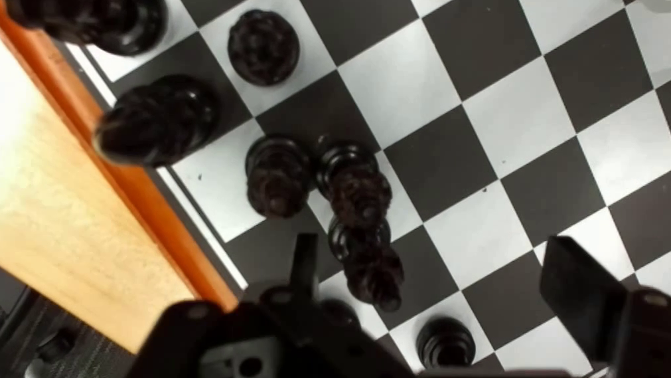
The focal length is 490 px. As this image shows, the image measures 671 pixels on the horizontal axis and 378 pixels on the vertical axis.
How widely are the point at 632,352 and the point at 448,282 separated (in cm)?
14.2

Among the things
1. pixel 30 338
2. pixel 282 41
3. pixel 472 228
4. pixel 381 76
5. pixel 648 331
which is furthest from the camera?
pixel 30 338

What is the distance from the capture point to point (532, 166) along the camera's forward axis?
0.22 m

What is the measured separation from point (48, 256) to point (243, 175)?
10.2 centimetres

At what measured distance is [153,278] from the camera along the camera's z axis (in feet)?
0.77

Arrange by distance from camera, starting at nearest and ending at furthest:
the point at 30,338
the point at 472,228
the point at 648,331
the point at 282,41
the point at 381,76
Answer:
the point at 648,331, the point at 282,41, the point at 381,76, the point at 472,228, the point at 30,338

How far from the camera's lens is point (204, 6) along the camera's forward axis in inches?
7.60

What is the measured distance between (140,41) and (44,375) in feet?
4.58

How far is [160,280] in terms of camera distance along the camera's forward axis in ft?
0.77

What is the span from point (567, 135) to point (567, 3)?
0.06 metres

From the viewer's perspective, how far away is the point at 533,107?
8.45 inches

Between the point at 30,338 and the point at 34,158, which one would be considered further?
the point at 30,338

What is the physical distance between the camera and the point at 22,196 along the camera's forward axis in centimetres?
21.9

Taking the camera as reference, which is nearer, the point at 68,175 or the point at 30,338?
the point at 68,175

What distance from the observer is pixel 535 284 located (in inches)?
9.27

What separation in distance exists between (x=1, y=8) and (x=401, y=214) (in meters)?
0.18

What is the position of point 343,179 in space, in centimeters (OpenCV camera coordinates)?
(0.3, -0.3, 16.5)

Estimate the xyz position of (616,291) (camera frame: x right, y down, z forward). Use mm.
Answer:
(73, 27, 124)

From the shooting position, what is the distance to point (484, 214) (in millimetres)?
224

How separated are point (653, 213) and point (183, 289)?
230 millimetres

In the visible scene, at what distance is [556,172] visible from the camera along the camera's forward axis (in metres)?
0.22

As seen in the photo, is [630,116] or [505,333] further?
[505,333]

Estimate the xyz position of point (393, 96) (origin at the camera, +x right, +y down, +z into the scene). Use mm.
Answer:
(25, -39, 208)
